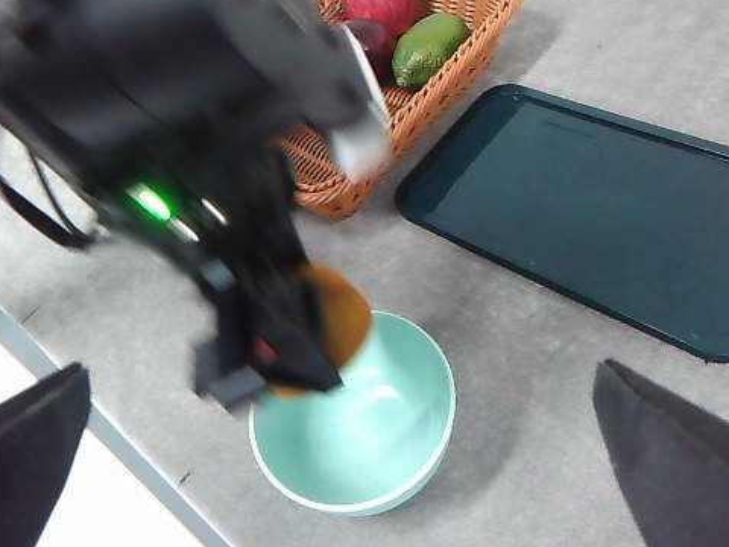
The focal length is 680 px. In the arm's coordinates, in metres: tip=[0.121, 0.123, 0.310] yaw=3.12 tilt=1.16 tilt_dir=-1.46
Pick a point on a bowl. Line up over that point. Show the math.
Bowl: pixel (351, 448)
Spot straight below the gripper: below the picture
Gap right in the picture ≈ -0.077 m
Gap up in the picture ≈ 0.124 m
Picture right, in the arm's axes = (cos(yaw), sin(yaw)) = (cos(3.12), sin(3.12)) = (-1.000, 0.022)
Picture up, in the arm's axes = (-sin(yaw), cos(yaw)) = (-0.022, -1.000)
Move = gap right * picture right + gap up * picture up = -0.077 * (-1.000, 0.022) + 0.124 * (-0.022, -1.000) = (0.074, -0.126) m
New position = tip + move = (0.121, 0.123) + (0.074, -0.126) = (0.195, -0.003) m
Length of the move = sqrt(0.074^2 + (-0.126)^2) = 0.146 m
Lined up to begin with (within 0.02 m)? 0.146 >= 0.02, so no
